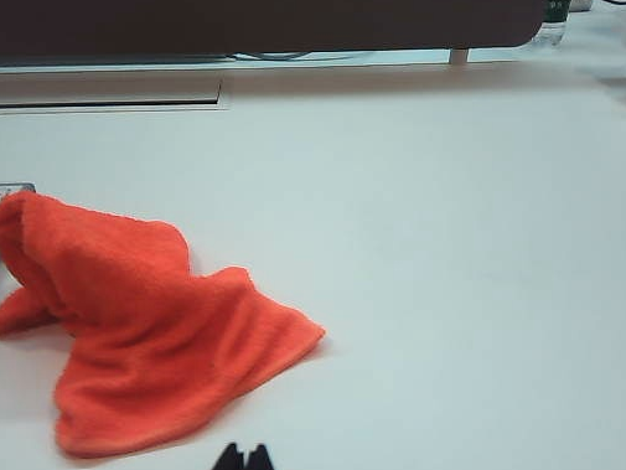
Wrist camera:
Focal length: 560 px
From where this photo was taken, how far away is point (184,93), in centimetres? 66.7 cm
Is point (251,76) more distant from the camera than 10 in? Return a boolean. True
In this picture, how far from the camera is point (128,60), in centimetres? 75.9 cm
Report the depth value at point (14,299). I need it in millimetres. 318 mm
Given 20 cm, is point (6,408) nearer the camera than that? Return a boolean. False
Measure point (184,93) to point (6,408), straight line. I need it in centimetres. 47.1 cm
